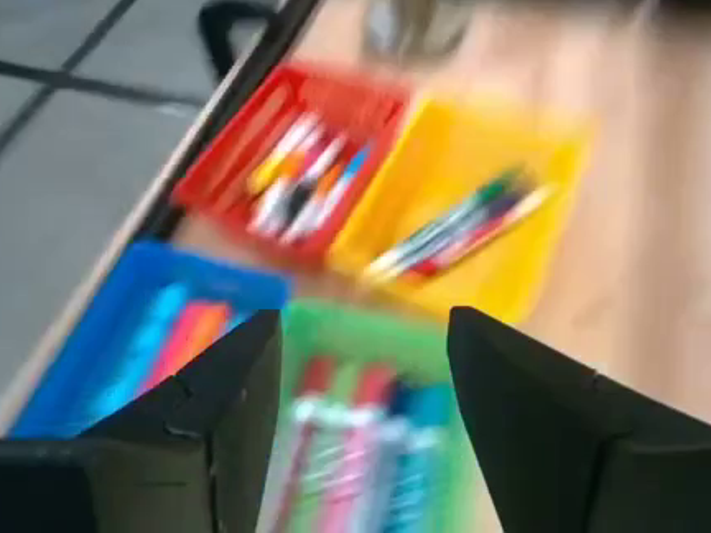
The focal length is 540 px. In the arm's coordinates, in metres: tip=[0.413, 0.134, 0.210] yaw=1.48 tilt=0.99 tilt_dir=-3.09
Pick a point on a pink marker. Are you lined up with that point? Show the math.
Pink marker: at (374, 392)
Spot straight below the gripper: (430, 510)
Offset right in the image ≈ -0.024 m
Offset up in the image ≈ 0.060 m
Image right, in the arm's axes = (cos(yaw), sin(yaw)) = (cos(1.48), sin(1.48)) = (0.091, 0.996)
Image up, in the arm's axes = (-sin(yaw), cos(yaw)) = (-0.996, 0.091)
Move = offset right × image right + offset up × image up = -0.024 × (0.091, 0.996) + 0.060 × (-0.996, 0.091) = (-0.062, -0.018) m
Target = tip + move = (0.413, 0.134) + (-0.062, -0.018) = (0.351, 0.116) m
Length of the move = √((-0.062)² + (-0.018)²) = 0.065 m
Lined up (within 0.02 m)? 0.065 ≥ 0.02, so no
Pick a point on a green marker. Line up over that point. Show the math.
Green marker: at (499, 186)
Spot straight below the gripper: (430, 510)
Offset right in the image ≈ 0.074 m
Offset up in the image ≈ 0.204 m
Image right, in the arm's axes = (cos(yaw), sin(yaw)) = (cos(1.48), sin(1.48)) = (0.091, 0.996)
Image up, in the arm's axes = (-sin(yaw), cos(yaw)) = (-0.996, 0.091)
Move = offset right × image right + offset up × image up = 0.074 × (0.091, 0.996) + 0.204 × (-0.996, 0.091) = (-0.196, 0.092) m
Target = tip + move = (0.413, 0.134) + (-0.196, 0.092) = (0.217, 0.226) m
Length of the move = √((-0.196)² + 0.092²) = 0.217 m
Lined up to begin with (within 0.02 m)? 0.217 ≥ 0.02, so no
